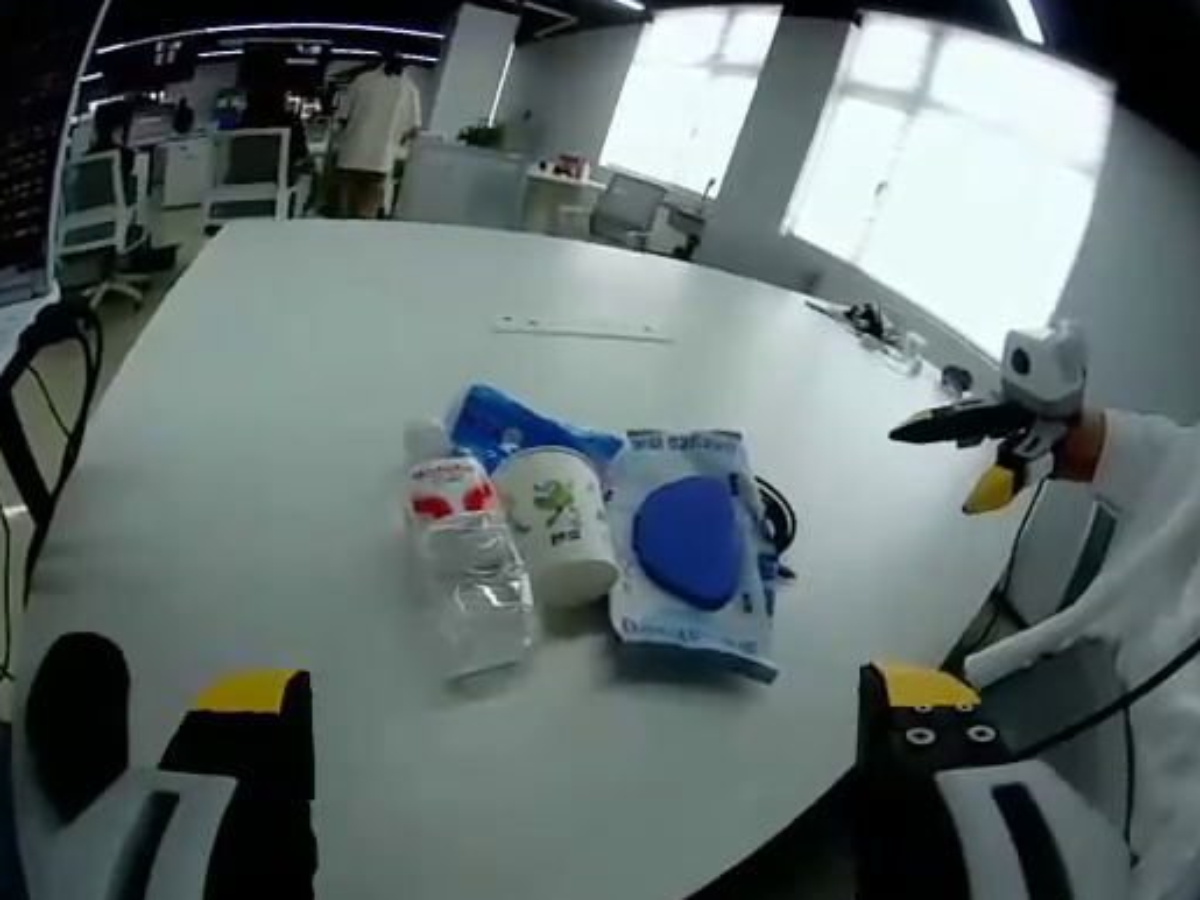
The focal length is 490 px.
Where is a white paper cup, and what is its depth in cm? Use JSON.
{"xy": [548, 486], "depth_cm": 28.5}
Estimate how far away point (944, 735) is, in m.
0.064
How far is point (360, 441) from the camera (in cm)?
35.6
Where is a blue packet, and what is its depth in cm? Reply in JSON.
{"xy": [495, 427], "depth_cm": 38.6}
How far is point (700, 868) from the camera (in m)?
0.172
